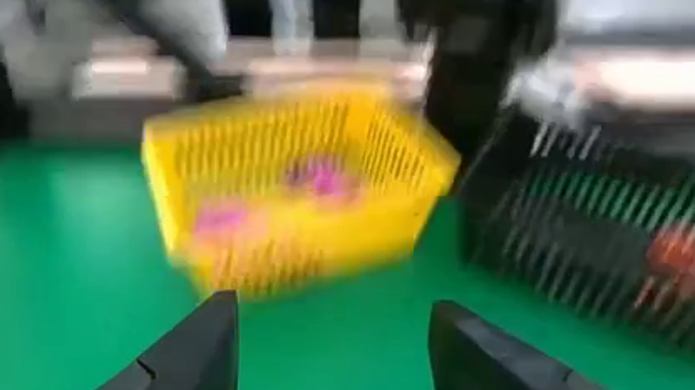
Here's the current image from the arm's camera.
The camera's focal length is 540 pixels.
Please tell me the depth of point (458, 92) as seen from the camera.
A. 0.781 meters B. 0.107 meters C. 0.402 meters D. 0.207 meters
C
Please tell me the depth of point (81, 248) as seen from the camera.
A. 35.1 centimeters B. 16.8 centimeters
A
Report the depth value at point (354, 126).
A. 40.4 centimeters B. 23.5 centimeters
A
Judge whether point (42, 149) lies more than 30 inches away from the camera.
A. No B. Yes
A
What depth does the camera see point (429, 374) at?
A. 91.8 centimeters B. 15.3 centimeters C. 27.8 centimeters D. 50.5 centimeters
C
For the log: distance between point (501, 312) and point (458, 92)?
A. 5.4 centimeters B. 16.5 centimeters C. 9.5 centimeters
B
